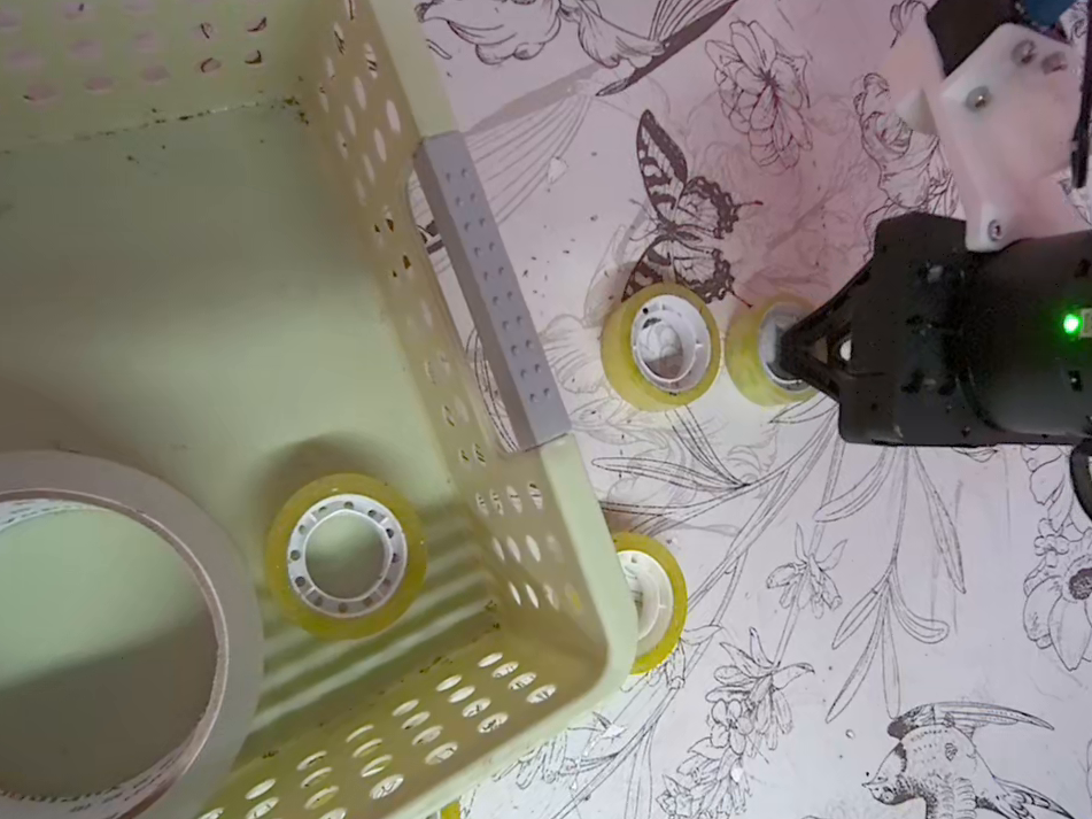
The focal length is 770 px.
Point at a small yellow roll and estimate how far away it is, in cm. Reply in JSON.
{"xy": [658, 339], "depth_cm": 31.9}
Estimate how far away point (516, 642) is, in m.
0.26
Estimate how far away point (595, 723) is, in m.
0.29
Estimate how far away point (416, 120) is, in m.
0.20
